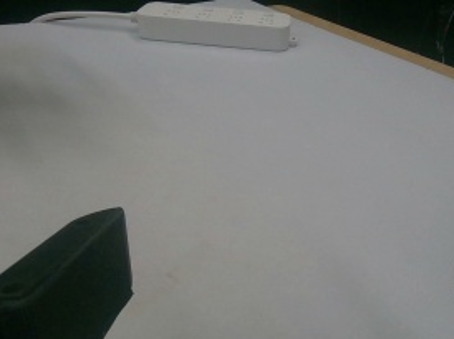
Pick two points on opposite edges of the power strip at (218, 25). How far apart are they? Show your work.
Physical size: about 20.2 cm
Endpoints: (134, 18), (289, 32)
Size in the image = sqrt((289 - 134)^2 + (32 - 18)^2) = 156 px
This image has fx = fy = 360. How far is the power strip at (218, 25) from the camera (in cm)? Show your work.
Distance from the camera = focal length * physical size / size in the image = 360 * 20.2 / 156 = 46.6 cm
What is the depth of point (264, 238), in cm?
22.4
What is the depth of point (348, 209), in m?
0.25
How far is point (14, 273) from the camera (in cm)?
6.4
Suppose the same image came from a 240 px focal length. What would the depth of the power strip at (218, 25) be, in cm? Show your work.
Distance from the camera = focal length * physical size / size in the image = 240 * 20.2 / 156 = 31.1 cm
